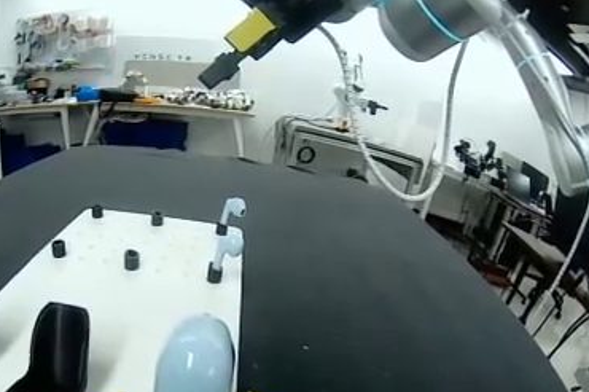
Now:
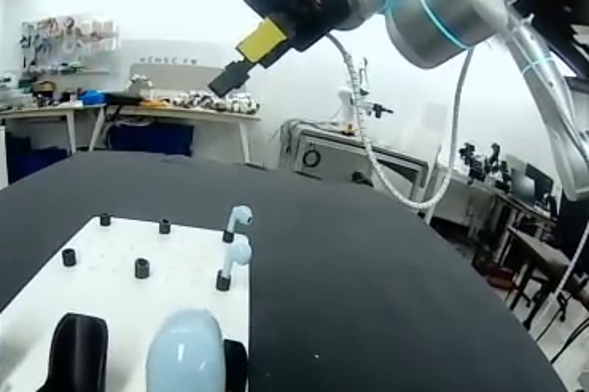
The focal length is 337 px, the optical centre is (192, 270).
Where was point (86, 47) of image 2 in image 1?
[81, 43]
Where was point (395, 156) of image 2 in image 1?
[390, 153]
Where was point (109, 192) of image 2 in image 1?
[100, 184]
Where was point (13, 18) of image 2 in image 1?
[8, 15]
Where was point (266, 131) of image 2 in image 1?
[261, 128]
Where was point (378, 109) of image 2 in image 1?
[372, 105]
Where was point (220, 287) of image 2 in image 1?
[211, 279]
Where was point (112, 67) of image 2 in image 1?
[106, 64]
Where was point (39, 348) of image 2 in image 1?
[22, 338]
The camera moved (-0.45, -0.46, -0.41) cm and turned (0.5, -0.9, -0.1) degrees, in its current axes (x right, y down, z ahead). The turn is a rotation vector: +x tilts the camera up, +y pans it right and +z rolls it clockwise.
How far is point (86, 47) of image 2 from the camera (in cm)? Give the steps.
In image 1: (81, 43)
Lens distortion: too large to triangulate
Depth by eye: about 263.1 cm
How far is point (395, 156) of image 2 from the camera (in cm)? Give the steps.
In image 1: (390, 153)
Lens distortion: too large to triangulate
Depth by eye: about 191.8 cm
